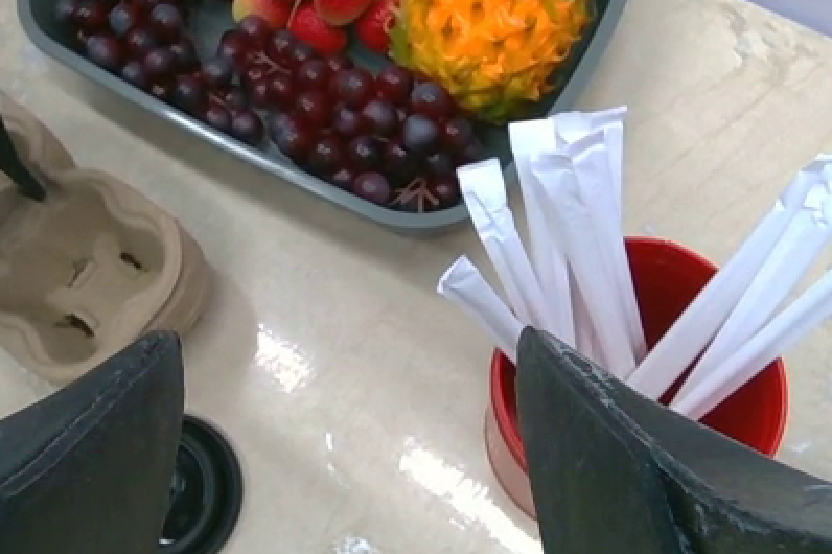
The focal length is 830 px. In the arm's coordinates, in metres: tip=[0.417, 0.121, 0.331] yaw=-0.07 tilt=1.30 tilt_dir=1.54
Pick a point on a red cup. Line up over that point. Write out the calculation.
Red cup: pixel (669, 272)
Where the gripper would land: (426, 525)
Gap right in the picture ≈ 0.105 m
Gap up in the picture ≈ 0.079 m
Picture right, in the arm's axes = (cos(yaw), sin(yaw)) = (cos(-0.07), sin(-0.07)) = (0.998, -0.070)
Picture up, in the arm's axes = (-sin(yaw), cos(yaw)) = (0.070, 0.998)
Move = gap right · picture right + gap up · picture up = 0.105 · (0.998, -0.070) + 0.079 · (0.070, 0.998) = (0.110, 0.071) m
Target = tip + move = (0.417, 0.121) + (0.110, 0.071) = (0.527, 0.192) m
Distance to move = √(0.110² + 0.071²) = 0.131 m
Lined up to begin with (within 0.02 m)? 0.131 ≥ 0.02, so no
